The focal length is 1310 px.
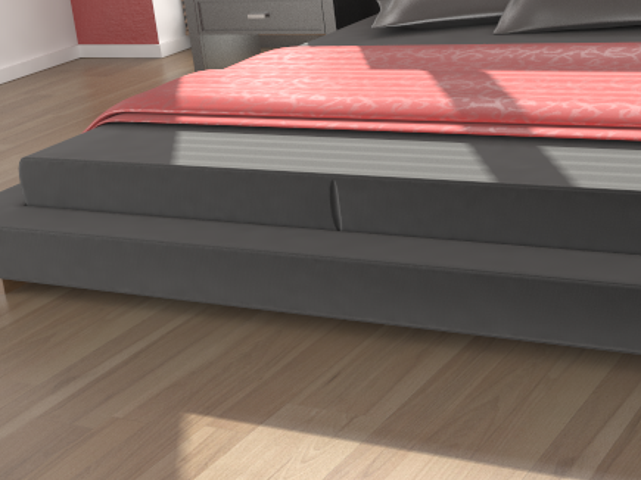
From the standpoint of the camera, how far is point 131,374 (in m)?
2.71

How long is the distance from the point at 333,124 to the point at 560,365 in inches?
36.2

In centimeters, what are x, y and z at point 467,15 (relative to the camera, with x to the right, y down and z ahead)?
(47, -72, 416)

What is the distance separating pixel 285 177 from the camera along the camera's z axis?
285 centimetres

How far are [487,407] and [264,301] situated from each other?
2.04 ft

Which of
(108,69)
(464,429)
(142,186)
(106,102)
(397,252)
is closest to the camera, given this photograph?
(464,429)

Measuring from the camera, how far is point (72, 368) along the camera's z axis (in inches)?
110

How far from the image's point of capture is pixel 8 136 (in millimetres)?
4903

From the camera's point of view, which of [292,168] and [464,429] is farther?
[292,168]

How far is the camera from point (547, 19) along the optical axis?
3.93 metres

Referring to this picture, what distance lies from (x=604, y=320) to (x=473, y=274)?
0.89 ft

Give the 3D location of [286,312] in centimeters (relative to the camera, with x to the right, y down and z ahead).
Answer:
(-7, 16, 291)

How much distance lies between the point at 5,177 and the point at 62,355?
1.62m

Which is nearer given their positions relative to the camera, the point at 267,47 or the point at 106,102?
the point at 106,102

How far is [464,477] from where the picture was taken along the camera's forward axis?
2148 mm

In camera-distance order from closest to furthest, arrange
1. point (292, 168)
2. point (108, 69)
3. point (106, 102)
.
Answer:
point (292, 168) < point (106, 102) < point (108, 69)

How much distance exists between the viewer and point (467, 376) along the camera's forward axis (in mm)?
2496

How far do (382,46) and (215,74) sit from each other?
0.52 m

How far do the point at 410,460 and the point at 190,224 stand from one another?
0.97m

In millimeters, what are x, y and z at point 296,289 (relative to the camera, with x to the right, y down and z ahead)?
(-47, 101, 2732)

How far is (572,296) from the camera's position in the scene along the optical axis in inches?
94.2

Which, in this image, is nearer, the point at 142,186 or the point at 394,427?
the point at 394,427

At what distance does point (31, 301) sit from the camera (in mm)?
3199
